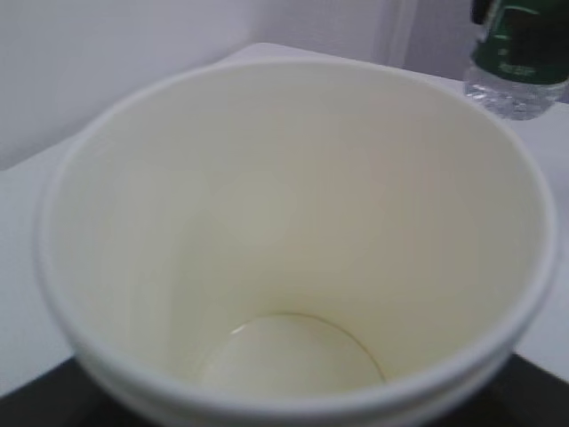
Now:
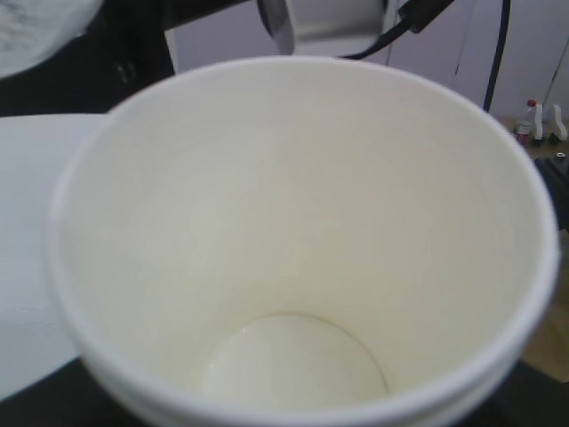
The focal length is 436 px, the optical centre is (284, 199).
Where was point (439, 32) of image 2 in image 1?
out of view
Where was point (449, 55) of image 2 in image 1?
out of view
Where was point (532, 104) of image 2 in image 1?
out of view
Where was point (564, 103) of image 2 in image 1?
out of view
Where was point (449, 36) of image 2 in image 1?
out of view
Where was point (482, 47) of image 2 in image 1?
out of view
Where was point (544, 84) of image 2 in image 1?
out of view
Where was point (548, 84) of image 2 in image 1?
out of view
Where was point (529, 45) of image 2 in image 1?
out of view
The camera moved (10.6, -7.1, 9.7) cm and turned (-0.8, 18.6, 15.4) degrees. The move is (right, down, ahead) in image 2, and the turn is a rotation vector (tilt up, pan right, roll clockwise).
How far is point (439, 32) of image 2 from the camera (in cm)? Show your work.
Same point in image 1: out of view, so can't triangulate
Depth ≈ 131.0 cm
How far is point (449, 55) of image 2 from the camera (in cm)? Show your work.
Same point in image 1: out of view, so can't triangulate
Depth ≈ 135.7 cm
